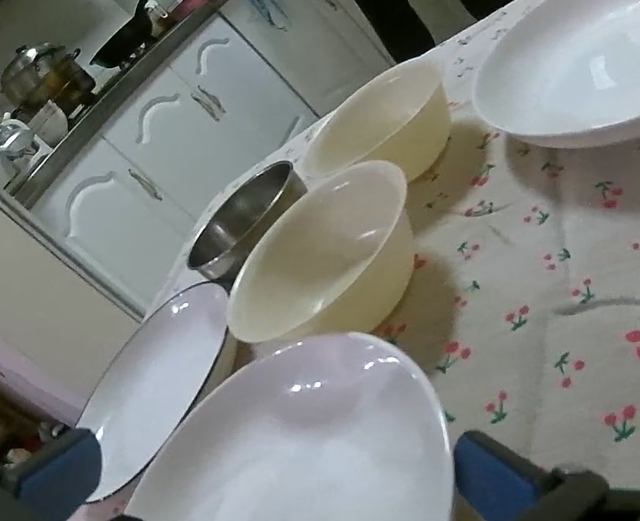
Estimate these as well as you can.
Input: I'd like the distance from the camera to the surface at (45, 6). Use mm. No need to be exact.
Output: 1808 mm
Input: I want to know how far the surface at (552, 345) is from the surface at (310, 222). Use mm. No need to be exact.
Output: 147 mm
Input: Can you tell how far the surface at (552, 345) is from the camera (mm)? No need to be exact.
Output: 172 mm
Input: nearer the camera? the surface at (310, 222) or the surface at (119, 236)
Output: The surface at (310, 222)
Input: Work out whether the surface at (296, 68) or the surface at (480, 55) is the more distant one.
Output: The surface at (296, 68)
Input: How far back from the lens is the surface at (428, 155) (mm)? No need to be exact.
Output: 295 mm
